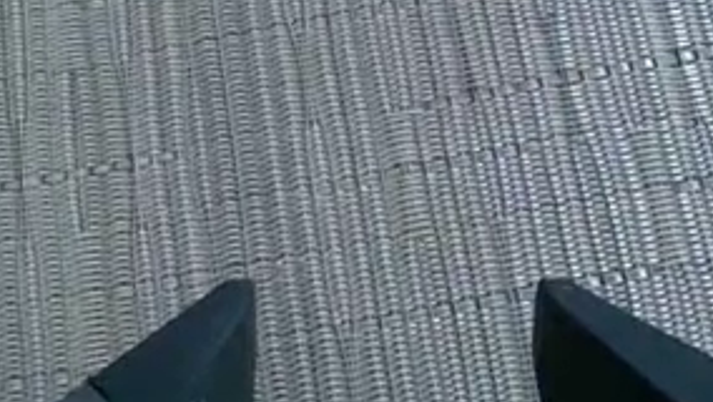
Guess how far the point at (294, 197) is from the lens. Answer in inches.
=> 5.5
Distance from camera: which is greater, the point at (601, 116) or the point at (586, 375)?
=> point at (601, 116)
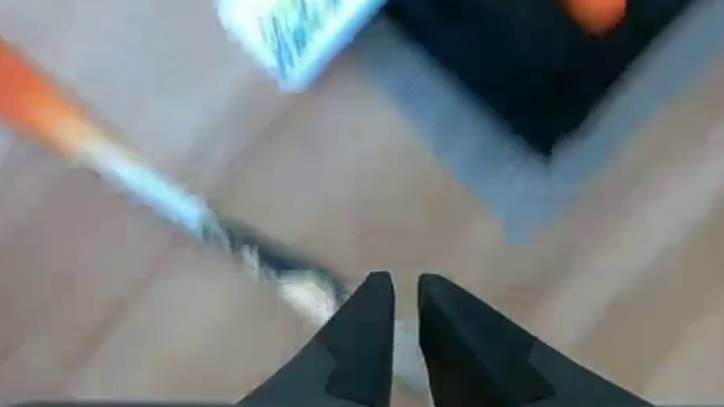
Guess how far the point at (322, 376) is from the lens. Answer in inches.
=> 2.4
